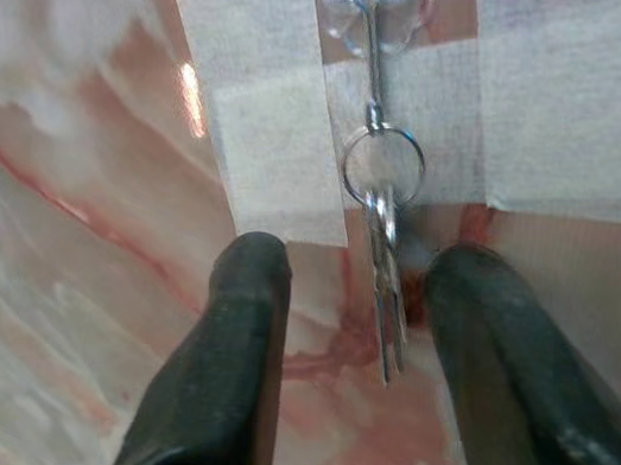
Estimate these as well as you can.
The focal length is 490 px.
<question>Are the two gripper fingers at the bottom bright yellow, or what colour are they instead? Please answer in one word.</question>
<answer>Black</answer>
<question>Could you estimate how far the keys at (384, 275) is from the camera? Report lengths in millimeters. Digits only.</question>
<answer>114</answer>
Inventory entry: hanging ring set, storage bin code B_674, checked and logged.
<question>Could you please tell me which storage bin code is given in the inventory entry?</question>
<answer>The storage bin code is B_674.</answer>
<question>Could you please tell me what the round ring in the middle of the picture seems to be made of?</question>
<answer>It seems to be made of shiny metal.</answer>
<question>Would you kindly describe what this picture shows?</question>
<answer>Two dark gripper fingers are positioned on either side of slim silver pieces hanging from a ring, in front of a glossy, veined surface with strips of pale tape.</answer>
